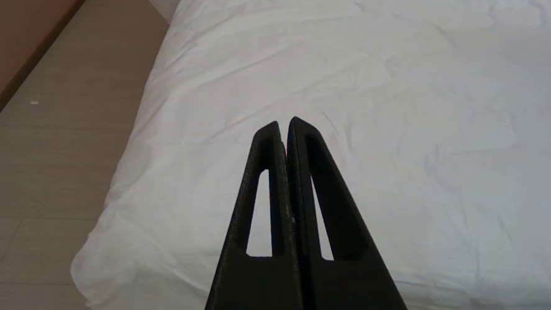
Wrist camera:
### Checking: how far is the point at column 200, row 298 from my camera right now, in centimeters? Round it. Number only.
43

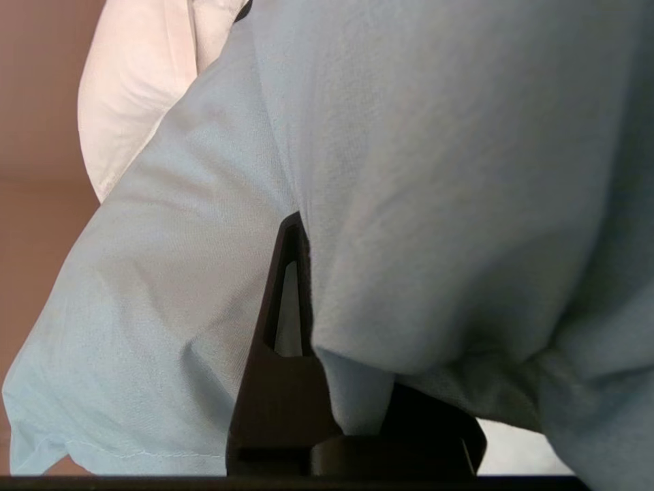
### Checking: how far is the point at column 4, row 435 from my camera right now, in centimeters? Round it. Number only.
140

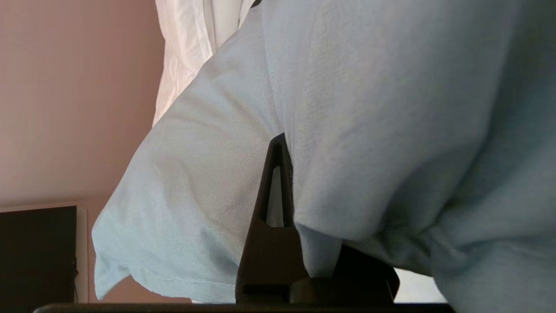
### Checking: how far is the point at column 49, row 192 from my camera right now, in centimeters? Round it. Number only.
250

